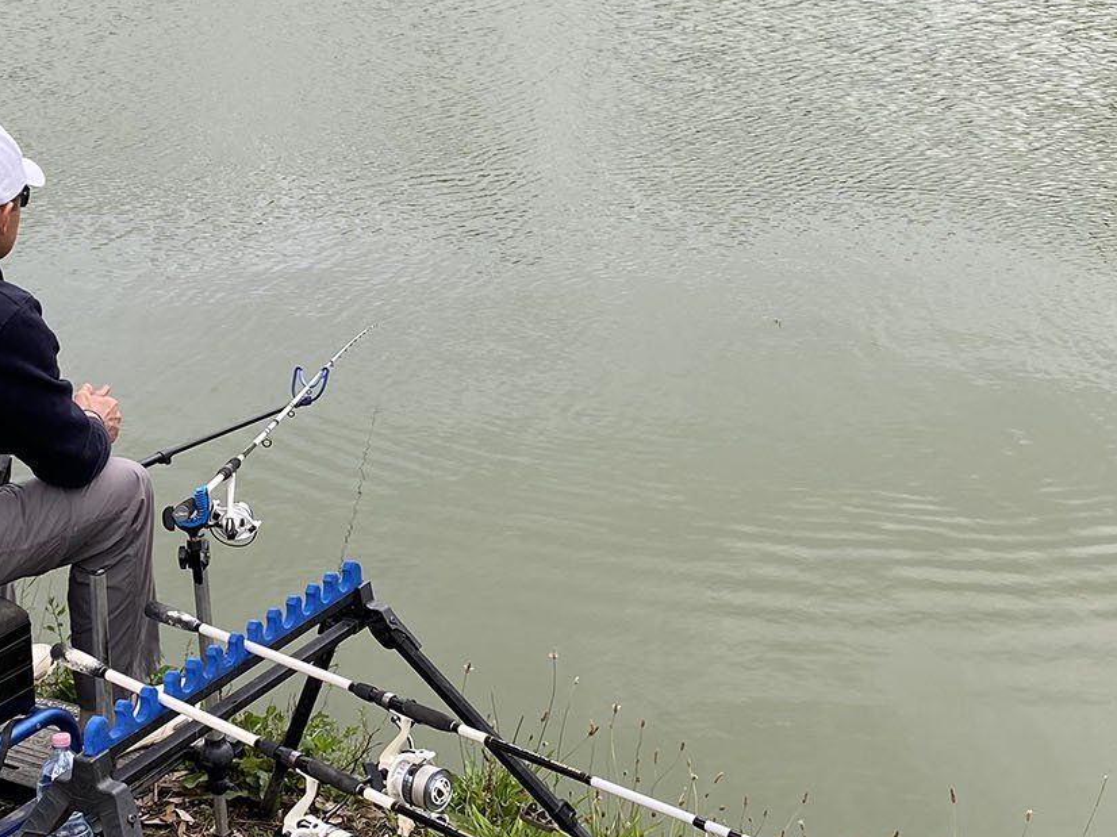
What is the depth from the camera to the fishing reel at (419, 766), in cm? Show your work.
Edges: (390, 742), (444, 812)
Actual size parallel to the image plane ≈ 16.7 cm
Apparent size = √((444 − 390)² + (812 − 742)²) = 88 px
Focal length ≈ 1660 px
Depth = focal length × actual size ÷ apparent size = 1660 × 16.7 ÷ 88 = 315.0 cm
